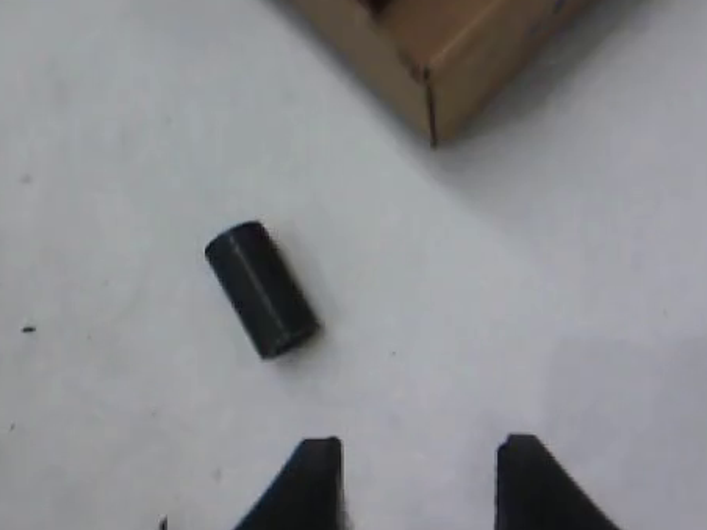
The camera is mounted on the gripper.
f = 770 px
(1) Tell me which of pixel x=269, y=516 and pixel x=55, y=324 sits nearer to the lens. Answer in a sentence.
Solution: Pixel x=269, y=516 is in front.
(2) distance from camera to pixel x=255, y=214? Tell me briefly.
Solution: Estimated at 222 millimetres.
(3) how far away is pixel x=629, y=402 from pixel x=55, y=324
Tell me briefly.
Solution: roughly 162 millimetres
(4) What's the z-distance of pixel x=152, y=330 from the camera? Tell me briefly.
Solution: About 222 millimetres from the camera.
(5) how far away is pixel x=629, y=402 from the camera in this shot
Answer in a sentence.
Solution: The camera is 203 millimetres from pixel x=629, y=402.
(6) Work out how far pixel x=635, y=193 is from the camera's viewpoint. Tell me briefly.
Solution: Depth: 208 millimetres.
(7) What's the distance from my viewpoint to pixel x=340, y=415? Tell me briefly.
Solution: 213 millimetres.
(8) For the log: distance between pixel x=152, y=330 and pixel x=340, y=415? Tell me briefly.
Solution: Looks like 59 millimetres.
